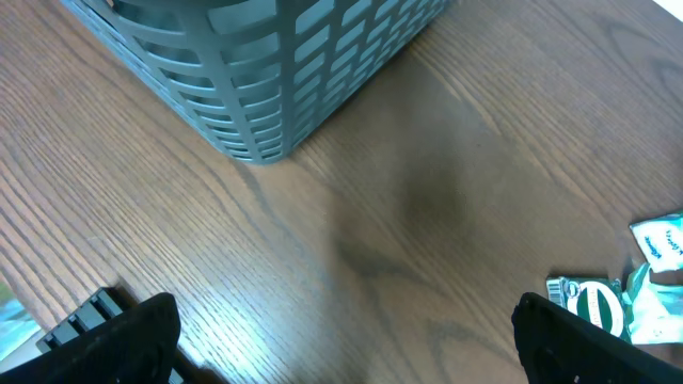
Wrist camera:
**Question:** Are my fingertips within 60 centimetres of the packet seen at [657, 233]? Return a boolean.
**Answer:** True

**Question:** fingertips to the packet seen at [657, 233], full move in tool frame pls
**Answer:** Right by 32.7 centimetres, down by 12.2 centimetres, forward by 23.2 centimetres

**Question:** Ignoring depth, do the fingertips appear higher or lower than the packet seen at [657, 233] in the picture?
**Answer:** Lower

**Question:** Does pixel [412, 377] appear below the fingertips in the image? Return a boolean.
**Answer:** True

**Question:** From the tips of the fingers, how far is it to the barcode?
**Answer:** Around 32.4 centimetres

